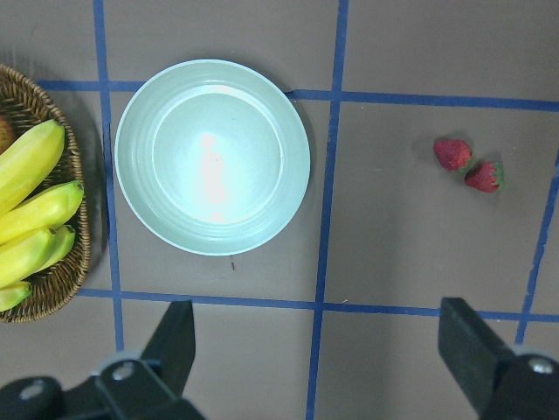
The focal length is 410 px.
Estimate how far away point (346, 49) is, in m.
0.403
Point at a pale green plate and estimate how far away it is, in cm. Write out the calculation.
Location: (213, 155)
Edges: (130, 100), (294, 215)
Size in pixels = sqrt((294 - 130)^2 + (215 - 100)^2) = 200 px
Physical size: about 19.7 cm
Depth = focal length * physical size / size in pixels = 410 * 19.7 / 200 = 40.4 cm
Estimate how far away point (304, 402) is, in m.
0.514
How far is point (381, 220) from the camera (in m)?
0.448
